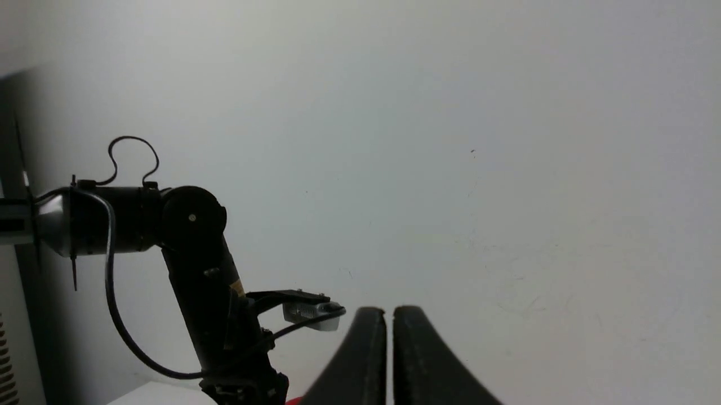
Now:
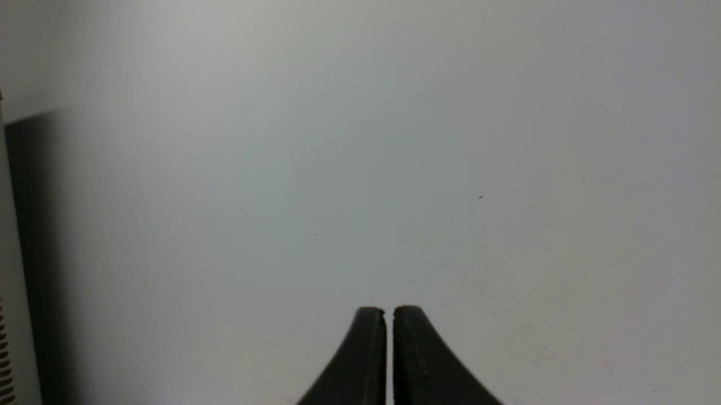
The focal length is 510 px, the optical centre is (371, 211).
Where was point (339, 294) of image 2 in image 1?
[327, 249]
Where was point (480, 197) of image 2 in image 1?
[468, 147]
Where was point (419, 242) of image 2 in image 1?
[407, 195]
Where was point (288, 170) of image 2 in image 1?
[272, 123]
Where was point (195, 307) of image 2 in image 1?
hidden
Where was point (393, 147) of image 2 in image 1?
[380, 97]
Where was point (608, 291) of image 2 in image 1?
[596, 241]
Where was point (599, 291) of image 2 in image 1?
[587, 240]
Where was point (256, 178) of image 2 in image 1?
[239, 131]
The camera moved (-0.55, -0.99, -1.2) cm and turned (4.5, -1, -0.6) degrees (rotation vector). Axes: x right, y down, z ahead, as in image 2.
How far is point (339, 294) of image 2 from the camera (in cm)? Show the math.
In image 1: (327, 249)
Lens distortion: small
With the camera's turn undone = (327, 249) rotated by (-4.5, 1, 0.6) degrees = (335, 289)
Shift in y = 289 − 294 = -5 px, too small to triangulate
Depth by eye ≈ 76.0 cm
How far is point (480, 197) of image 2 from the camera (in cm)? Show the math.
In image 1: (468, 147)
Lens distortion: small
With the camera's turn undone = (468, 147) rotated by (-4.5, 1, 0.6) degrees = (477, 188)
Shift in y = 188 − 197 = -9 px, too small to triangulate
Depth by eye ≈ 63.4 cm
